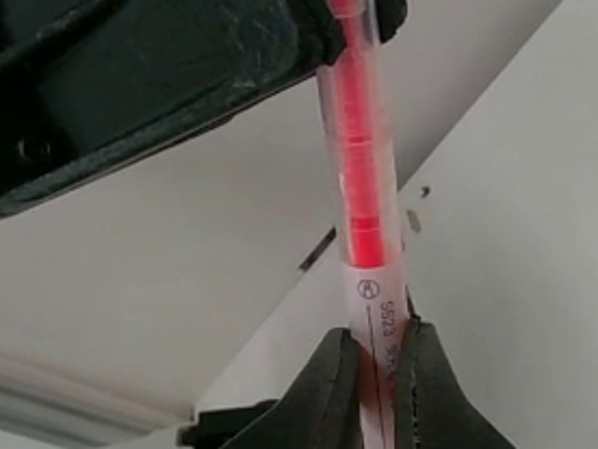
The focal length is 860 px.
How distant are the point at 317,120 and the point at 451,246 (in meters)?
0.152

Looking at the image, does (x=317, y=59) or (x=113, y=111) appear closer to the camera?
(x=317, y=59)

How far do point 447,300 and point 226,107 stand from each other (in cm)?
46.2

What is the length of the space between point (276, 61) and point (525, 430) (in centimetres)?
39.1

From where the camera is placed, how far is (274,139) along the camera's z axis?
67.9cm

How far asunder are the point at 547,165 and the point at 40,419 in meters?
0.517

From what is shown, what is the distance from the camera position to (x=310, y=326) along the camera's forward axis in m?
0.722

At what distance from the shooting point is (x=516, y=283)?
1.714ft

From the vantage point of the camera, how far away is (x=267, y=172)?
0.697 m

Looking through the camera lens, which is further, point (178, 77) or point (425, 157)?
point (425, 157)

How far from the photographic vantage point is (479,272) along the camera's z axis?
55.9 centimetres

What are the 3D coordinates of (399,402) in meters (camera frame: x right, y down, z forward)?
(0.012, 0.022, 0.104)

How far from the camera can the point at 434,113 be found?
683 millimetres

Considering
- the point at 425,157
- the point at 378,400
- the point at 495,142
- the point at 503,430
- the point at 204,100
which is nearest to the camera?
the point at 378,400

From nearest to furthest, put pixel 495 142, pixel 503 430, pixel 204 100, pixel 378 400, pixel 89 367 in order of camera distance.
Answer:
1. pixel 378 400
2. pixel 204 100
3. pixel 503 430
4. pixel 495 142
5. pixel 89 367

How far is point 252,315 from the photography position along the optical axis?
788 millimetres

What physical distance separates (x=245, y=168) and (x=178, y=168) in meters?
0.051

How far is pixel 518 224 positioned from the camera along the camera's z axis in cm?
54.4

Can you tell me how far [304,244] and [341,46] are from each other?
2.050 ft

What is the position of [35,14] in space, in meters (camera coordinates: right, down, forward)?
(-0.046, -0.037, 0.159)

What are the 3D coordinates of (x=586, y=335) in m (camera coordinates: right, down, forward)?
(0.157, 0.061, 0.454)

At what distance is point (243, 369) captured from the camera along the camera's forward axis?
801 millimetres

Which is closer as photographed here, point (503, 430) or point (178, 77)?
point (178, 77)
